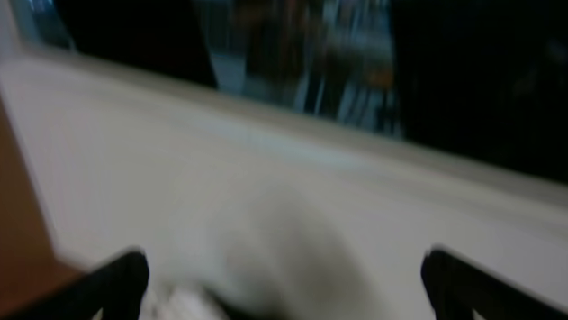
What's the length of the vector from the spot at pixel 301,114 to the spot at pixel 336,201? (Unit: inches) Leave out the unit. 4.4
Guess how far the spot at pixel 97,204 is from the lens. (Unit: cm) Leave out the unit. 44.8
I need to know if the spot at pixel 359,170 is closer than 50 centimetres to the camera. Yes
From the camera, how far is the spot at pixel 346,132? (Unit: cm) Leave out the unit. 30.7
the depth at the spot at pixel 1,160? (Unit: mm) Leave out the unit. 414
